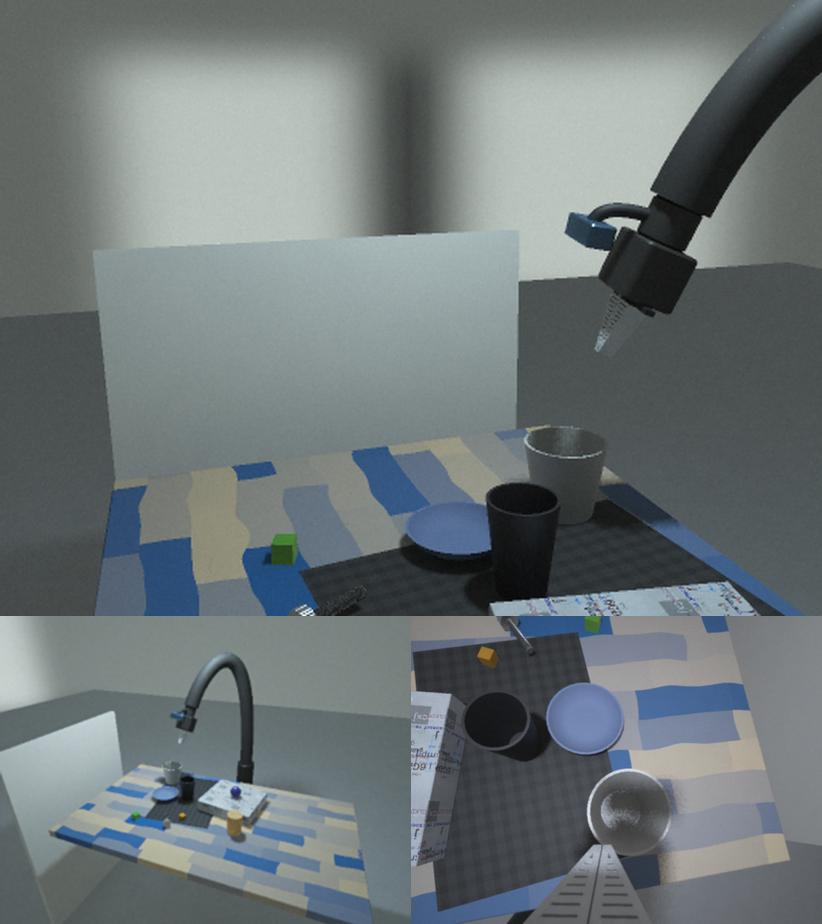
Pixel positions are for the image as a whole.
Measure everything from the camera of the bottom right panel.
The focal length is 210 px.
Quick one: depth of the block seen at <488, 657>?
30.5 cm
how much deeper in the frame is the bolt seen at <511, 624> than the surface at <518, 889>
4.9 cm
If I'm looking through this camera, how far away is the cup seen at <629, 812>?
29.8 cm
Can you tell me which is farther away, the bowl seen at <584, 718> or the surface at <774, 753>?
the surface at <774, 753>
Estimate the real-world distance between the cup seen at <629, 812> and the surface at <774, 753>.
39.7 cm
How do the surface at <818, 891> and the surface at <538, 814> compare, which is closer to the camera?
the surface at <538, 814>
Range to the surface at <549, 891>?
27.2 cm
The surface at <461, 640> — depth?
32.6 cm
